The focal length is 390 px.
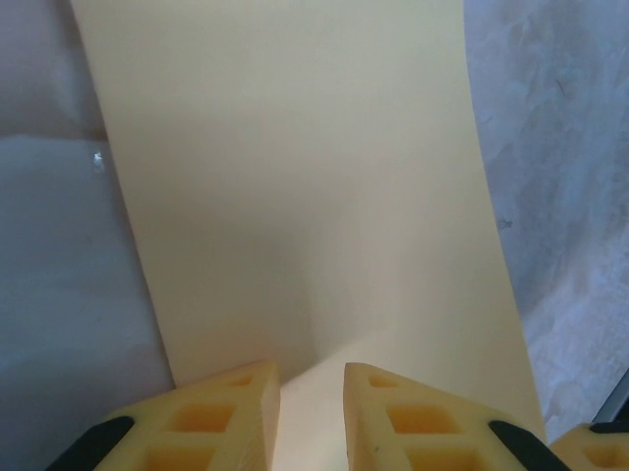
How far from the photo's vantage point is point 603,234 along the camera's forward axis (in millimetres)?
237

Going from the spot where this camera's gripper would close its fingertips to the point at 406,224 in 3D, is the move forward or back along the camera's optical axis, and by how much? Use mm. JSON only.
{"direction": "forward", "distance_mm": 20}

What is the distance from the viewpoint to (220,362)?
0.08m

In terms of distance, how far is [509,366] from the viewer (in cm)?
18.3

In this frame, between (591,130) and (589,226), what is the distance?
0.06 meters

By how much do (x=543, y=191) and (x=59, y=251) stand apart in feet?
0.60

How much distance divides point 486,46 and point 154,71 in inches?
4.19

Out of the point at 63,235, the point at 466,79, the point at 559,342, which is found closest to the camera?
the point at 63,235

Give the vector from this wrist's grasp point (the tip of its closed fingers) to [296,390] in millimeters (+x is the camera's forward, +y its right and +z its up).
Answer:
(6, -4, -5)

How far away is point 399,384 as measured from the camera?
0.254ft

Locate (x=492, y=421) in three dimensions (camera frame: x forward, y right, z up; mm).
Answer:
(64, 31, -30)

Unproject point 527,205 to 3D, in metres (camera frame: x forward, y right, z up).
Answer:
(0.163, 0.093, 0.014)

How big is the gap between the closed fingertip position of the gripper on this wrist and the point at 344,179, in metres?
0.05

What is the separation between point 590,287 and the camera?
0.791 feet

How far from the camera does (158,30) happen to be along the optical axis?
6.4 centimetres

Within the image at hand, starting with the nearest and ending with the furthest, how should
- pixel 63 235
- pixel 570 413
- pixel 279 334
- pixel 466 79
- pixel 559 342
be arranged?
pixel 63 235
pixel 279 334
pixel 466 79
pixel 559 342
pixel 570 413

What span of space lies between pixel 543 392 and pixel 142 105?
0.844ft

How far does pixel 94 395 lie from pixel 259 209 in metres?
0.05

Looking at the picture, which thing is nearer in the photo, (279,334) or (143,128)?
(143,128)

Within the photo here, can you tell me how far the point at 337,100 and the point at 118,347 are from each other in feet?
0.23

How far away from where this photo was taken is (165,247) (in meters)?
0.07

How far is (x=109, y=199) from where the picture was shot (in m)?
0.07

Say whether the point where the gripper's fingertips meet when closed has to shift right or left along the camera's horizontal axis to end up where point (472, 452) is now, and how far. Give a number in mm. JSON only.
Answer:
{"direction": "right", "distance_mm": 24}

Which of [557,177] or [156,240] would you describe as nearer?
[156,240]

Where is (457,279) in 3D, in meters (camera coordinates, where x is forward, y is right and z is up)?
(0.138, 0.053, -0.014)

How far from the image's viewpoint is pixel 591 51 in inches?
6.78
